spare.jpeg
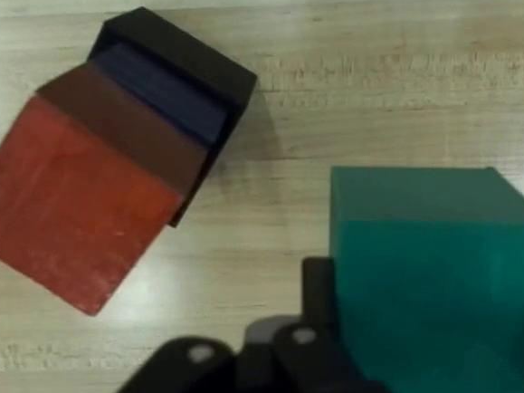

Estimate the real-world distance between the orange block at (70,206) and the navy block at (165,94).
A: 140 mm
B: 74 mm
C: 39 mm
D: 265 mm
B

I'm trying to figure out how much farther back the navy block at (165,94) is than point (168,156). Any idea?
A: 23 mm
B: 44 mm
B

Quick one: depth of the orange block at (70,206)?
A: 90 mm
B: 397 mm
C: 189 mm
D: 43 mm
C

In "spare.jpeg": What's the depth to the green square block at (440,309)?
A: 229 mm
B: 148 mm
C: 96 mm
B

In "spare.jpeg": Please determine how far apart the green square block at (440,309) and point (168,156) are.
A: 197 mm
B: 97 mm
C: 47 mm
B

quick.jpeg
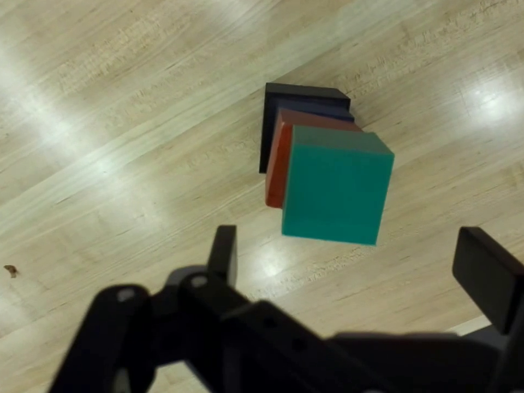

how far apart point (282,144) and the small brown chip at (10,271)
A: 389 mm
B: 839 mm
A

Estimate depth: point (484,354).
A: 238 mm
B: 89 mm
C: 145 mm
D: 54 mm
B

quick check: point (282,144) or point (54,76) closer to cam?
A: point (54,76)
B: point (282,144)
B

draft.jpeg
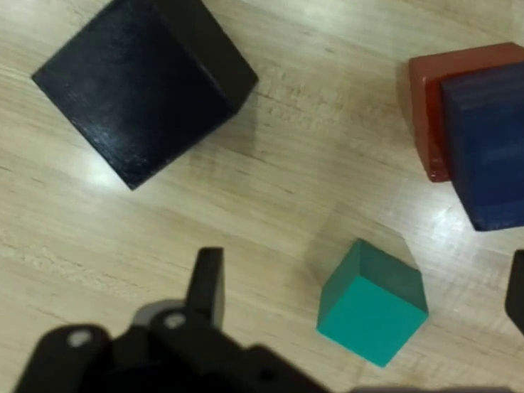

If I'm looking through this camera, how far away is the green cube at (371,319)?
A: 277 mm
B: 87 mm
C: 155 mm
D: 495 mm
A

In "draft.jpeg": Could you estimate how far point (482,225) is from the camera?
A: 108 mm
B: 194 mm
B

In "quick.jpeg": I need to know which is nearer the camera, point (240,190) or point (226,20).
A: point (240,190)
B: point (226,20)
B

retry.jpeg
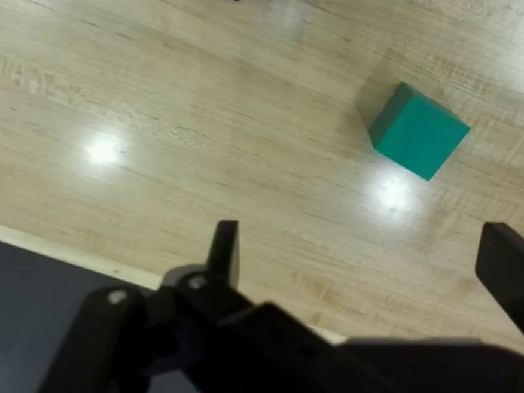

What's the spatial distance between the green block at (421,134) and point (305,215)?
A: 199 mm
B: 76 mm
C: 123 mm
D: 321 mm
C

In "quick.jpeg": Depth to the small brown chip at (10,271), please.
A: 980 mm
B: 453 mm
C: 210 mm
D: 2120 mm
B

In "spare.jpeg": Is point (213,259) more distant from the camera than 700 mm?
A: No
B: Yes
A

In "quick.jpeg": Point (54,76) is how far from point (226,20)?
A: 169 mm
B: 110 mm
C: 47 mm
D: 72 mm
A

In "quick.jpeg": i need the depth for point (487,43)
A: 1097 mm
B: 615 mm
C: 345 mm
C

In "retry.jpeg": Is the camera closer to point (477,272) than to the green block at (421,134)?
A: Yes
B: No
A

